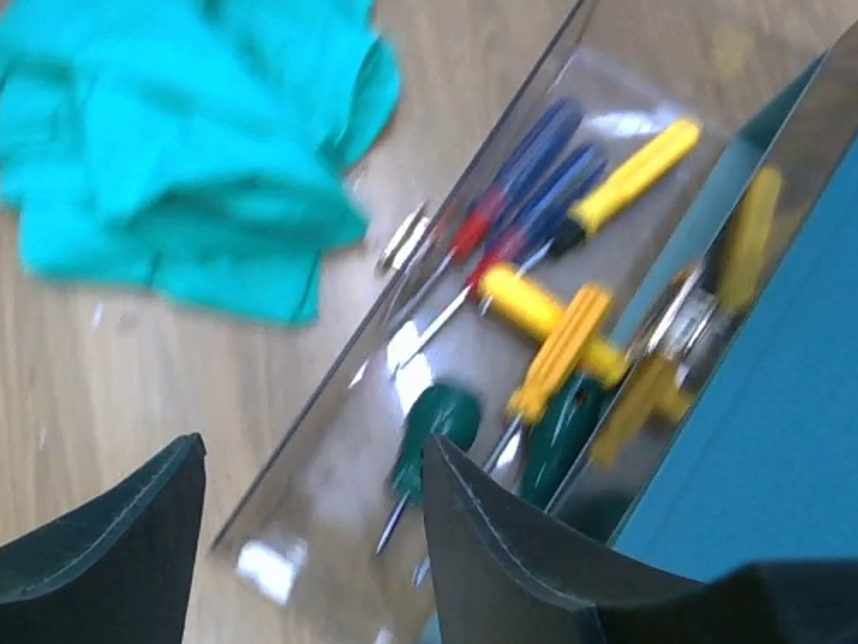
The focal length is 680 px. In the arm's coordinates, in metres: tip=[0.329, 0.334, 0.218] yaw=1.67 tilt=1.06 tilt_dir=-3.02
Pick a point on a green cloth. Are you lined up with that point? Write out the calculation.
Green cloth: at (191, 93)
Where the gripper would land if lowered straight down: (341, 473)
Gap right in the picture ≈ -0.067 m
Gap up in the picture ≈ 0.175 m
Picture right, in the arm's axes = (cos(yaw), sin(yaw)) = (cos(1.67), sin(1.67)) = (-0.099, 0.995)
Picture up, in the arm's axes = (-sin(yaw), cos(yaw)) = (-0.995, -0.099)
Move = gap right × picture right + gap up × picture up = -0.067 × (-0.099, 0.995) + 0.175 × (-0.995, -0.099) = (-0.167, -0.084) m
Target = tip + move = (0.329, 0.334) + (-0.167, -0.084) = (0.162, 0.250) m
Length of the move = √((-0.167)² + (-0.084)²) = 0.187 m
Lined up (within 0.02 m)? 0.187 ≥ 0.02, so no
